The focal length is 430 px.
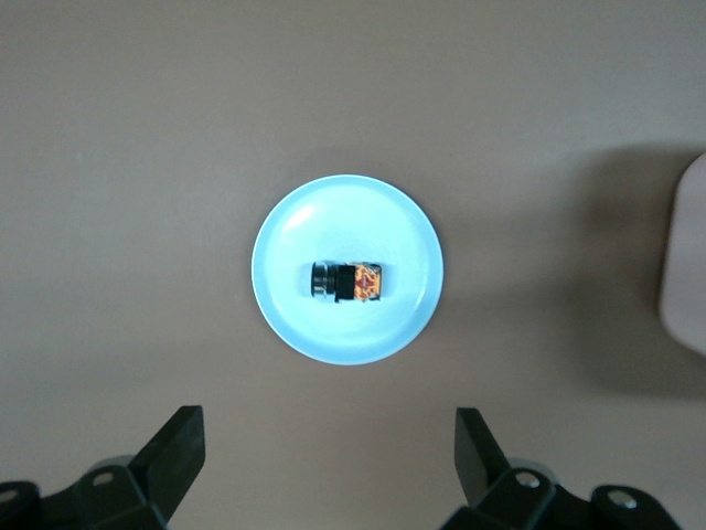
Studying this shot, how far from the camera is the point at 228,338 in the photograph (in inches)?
17.51

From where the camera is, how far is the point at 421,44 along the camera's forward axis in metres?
0.405

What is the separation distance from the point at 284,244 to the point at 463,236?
0.179 m

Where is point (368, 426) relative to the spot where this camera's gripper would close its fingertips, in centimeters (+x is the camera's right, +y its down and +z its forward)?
(2.4, 10.5, 29.1)

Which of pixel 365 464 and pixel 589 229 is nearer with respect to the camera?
pixel 589 229

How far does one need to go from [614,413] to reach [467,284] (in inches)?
8.37

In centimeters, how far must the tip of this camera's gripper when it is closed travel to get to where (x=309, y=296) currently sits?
27.3

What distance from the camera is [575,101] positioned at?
40.9 cm

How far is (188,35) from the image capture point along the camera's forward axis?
406mm

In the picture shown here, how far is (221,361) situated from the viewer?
44.8 cm

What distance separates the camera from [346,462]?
18.13 inches

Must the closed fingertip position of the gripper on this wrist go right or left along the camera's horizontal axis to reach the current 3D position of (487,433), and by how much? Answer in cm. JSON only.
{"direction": "right", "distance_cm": 5.0}

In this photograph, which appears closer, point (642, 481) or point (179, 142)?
point (179, 142)

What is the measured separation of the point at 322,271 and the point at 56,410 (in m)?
0.332

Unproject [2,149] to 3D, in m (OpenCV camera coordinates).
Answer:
(-0.352, -0.120, 0.422)

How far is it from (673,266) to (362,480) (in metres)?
0.381

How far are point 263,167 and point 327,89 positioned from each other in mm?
97

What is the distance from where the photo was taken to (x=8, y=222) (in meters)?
0.431

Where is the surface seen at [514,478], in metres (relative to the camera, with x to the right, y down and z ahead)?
(0.039, 0.052, 0.106)

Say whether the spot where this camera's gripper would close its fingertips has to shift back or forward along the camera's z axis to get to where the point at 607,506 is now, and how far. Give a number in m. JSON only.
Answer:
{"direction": "back", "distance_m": 0.070}

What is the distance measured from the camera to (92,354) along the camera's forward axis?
0.449m

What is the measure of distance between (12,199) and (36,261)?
0.065 m

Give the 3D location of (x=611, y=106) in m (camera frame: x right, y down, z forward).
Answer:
(0.247, -0.158, 0.409)

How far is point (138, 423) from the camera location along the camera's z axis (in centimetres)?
45.8

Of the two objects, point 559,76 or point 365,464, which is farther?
point 365,464
